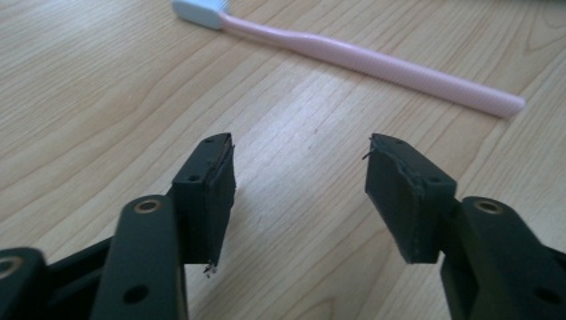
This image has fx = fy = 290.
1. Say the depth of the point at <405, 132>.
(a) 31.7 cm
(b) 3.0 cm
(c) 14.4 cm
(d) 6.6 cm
c
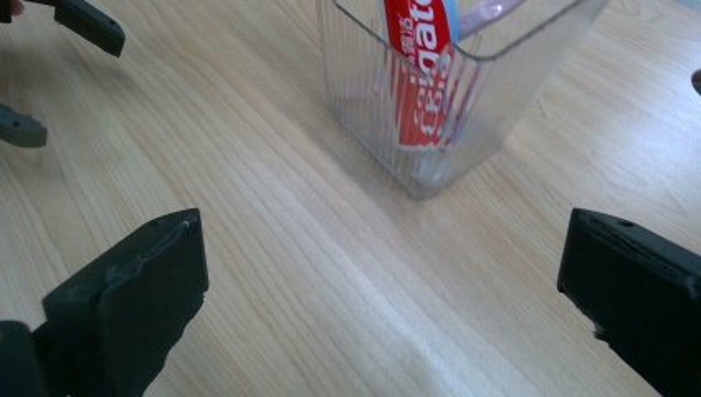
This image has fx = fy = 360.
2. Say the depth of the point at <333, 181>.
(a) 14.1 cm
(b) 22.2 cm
b
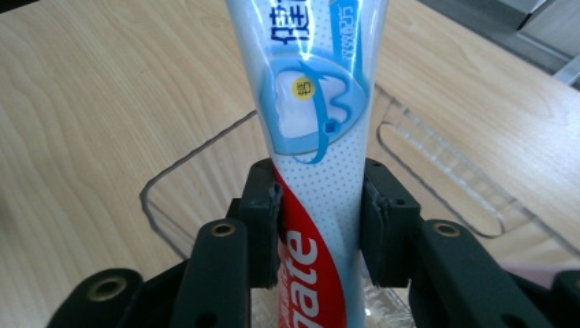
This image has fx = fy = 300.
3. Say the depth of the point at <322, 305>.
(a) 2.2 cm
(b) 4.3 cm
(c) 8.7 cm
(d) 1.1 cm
c
